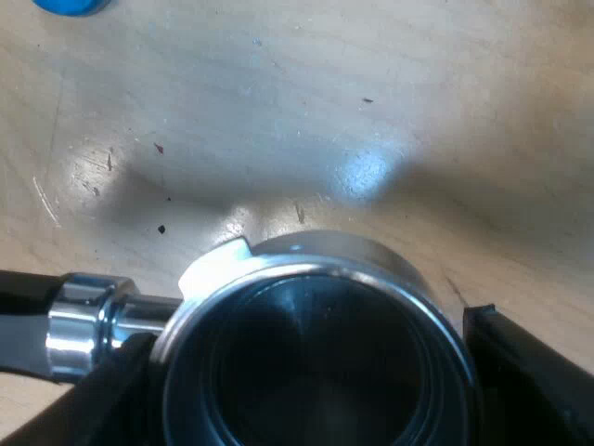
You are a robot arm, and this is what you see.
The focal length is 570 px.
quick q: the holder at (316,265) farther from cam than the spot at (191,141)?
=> No
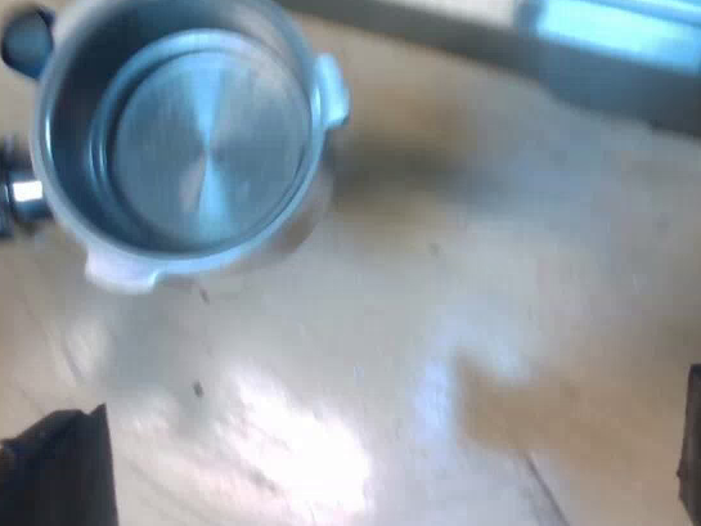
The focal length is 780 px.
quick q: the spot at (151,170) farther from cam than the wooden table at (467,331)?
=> No
